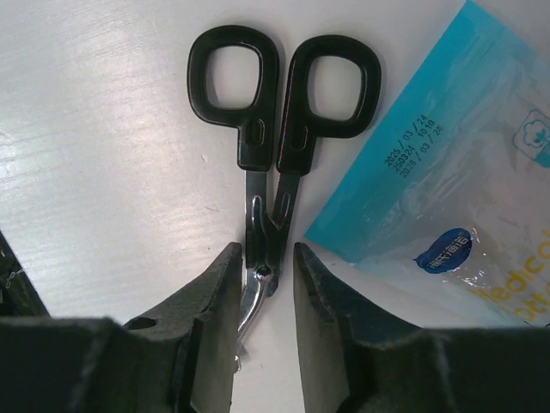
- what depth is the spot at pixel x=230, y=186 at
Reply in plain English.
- Depth: 5.6 in.
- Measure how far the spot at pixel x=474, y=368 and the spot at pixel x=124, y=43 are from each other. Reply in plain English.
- That's roughly 5.3 in.
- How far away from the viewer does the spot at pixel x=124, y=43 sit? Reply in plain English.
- About 4.9 in.
